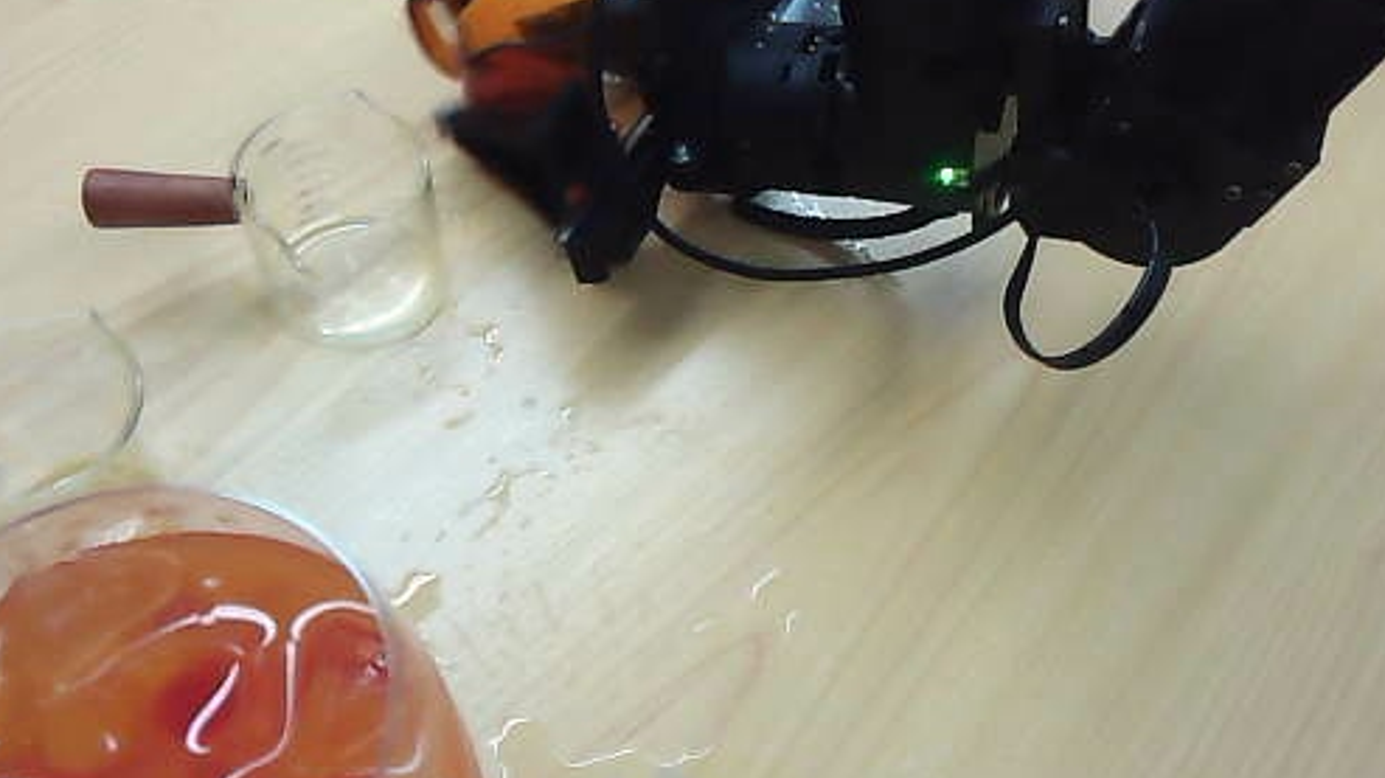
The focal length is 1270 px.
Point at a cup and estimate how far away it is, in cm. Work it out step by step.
Pixel: (330, 178)
Edges: (248, 234), (434, 206)
Size in pixels = √((434 − 248)² + (234 − 206)²) = 188 px
Physical size ≈ 6.9 cm
Depth = focal length × physical size ÷ size in pixels = 1270 × 6.9 ÷ 188 = 46.6 cm
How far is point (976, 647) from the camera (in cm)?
38.3
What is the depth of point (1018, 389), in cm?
44.2
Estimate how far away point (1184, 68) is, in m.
0.335
